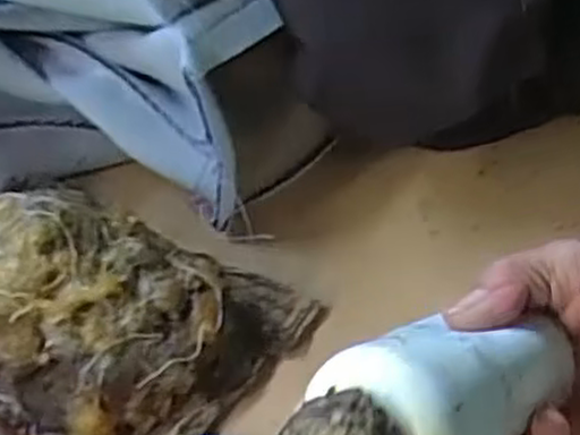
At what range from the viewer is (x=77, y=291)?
340 millimetres

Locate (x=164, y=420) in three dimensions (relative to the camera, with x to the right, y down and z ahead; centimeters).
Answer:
(-4.9, 8.3, 35.3)

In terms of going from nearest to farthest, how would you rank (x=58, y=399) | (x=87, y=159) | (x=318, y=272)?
(x=58, y=399) < (x=318, y=272) < (x=87, y=159)

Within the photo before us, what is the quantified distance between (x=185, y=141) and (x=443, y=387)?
0.715 feet

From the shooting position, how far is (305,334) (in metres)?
0.38

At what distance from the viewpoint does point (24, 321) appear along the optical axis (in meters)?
0.34

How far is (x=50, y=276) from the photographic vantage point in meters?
0.34

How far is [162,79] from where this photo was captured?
0.39 metres

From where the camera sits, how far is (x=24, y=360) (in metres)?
0.34

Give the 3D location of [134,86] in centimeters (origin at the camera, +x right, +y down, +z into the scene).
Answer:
(-6.9, -5.9, 39.7)

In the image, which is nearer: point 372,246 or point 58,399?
point 58,399

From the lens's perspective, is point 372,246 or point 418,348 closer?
point 418,348

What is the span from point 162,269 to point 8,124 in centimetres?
12.4

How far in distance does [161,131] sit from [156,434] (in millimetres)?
135

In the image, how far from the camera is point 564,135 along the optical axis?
18.22 inches

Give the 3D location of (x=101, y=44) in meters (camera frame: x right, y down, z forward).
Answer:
(-0.084, -0.078, 0.402)

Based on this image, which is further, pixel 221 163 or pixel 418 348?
pixel 221 163

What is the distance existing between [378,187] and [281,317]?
0.10 metres

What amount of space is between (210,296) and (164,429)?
0.06 metres

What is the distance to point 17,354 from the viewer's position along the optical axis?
1.118 ft

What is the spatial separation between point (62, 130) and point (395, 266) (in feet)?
0.57

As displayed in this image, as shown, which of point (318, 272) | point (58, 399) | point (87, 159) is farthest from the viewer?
point (87, 159)

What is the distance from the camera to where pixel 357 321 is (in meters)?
0.39
